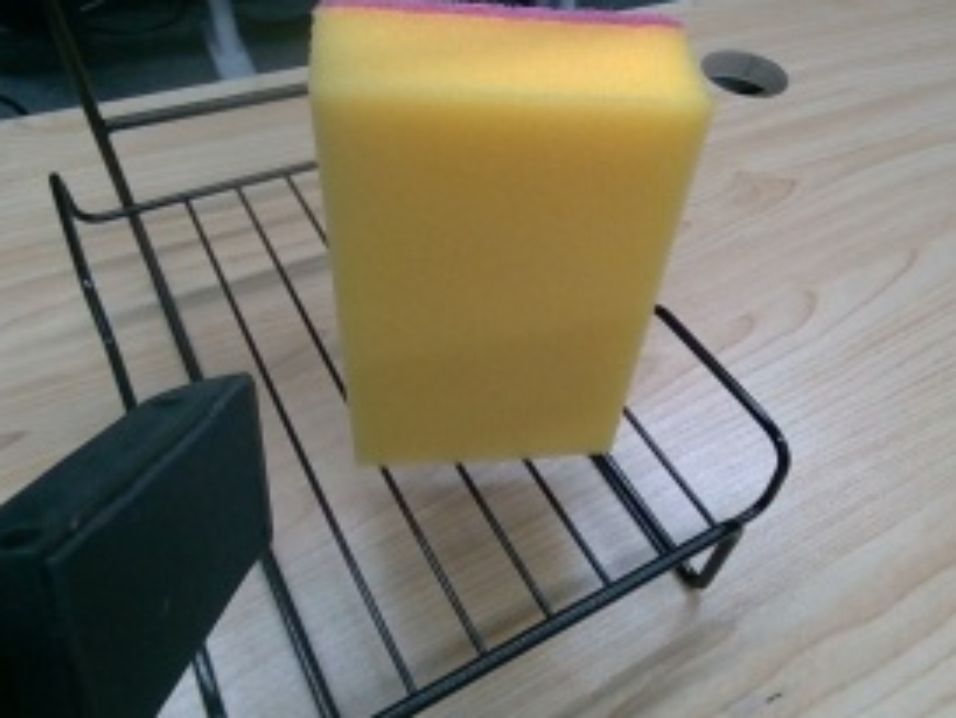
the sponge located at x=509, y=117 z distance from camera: 130 millimeters
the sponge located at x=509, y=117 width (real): 67 millimeters
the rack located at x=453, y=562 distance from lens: 224 millimeters
